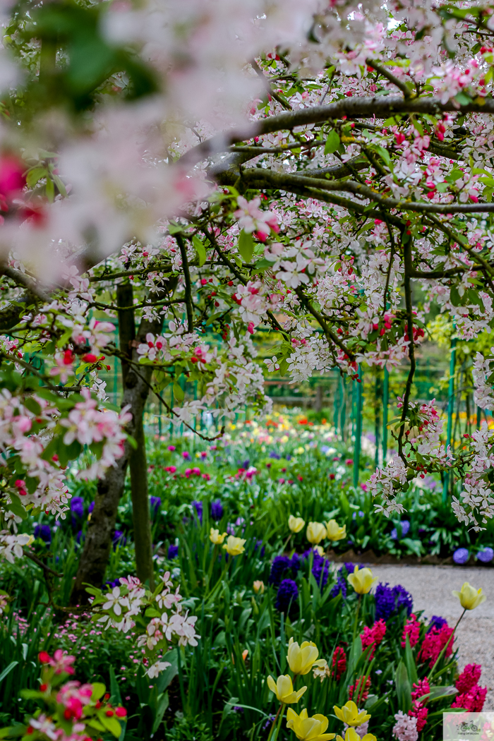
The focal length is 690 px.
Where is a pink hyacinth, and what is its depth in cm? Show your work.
Position in the image: (436, 643)
Edges: (423, 661), (449, 627)
Apparent size = sqrt((449 - 423)**2 + (661 - 627)**2) = 43 px
Physical size ~ 13.6 cm
Depth = focal length * physical size / apparent size = 690 * 13.6 / 43 = 218.2 cm
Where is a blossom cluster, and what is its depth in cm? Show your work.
Position in the image: (146, 617)
Edges: (87, 588), (193, 646)
Apparent size = sqrt((193 - 87)**2 + (646 - 588)**2) = 121 px
Physical size ~ 28.5 cm
Depth = focal length * physical size / apparent size = 690 * 28.5 / 121 = 162.5 cm
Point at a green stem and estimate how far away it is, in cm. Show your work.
Position in the image: (446, 646)
Edges: (428, 680), (466, 607)
Apparent size = sqrt((466 - 428)**2 + (680 - 607)**2) = 82 px
Physical size ~ 25.8 cm
Depth = focal length * physical size / apparent size = 690 * 25.8 / 82 = 217.1 cm
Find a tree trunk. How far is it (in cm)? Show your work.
Position in the image: (117, 473)
Edges: (84, 603), (130, 286)
Apparent size = sqrt((130 - 84)**2 + (603 - 286)**2) = 320 px
Physical size ~ 119.6 cm
Depth = focal length * physical size / apparent size = 690 * 119.6 / 320 = 257.9 cm
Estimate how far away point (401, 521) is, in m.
3.77
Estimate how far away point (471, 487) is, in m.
1.77
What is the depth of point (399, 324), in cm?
146.7
